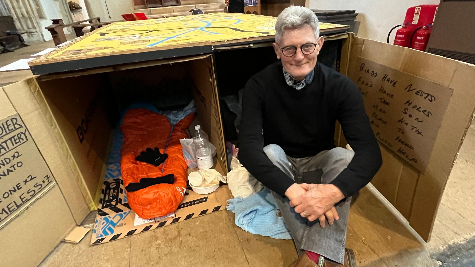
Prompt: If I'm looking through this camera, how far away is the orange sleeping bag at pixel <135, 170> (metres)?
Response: 1.893 metres.

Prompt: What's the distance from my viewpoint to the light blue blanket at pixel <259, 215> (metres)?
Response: 1.555 metres.

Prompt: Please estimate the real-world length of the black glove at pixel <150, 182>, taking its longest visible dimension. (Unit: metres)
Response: 0.288 metres.

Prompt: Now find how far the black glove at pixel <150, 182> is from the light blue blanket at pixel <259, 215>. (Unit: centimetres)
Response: 65.1 centimetres.

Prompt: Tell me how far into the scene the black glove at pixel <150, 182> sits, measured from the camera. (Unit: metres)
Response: 1.730 metres.

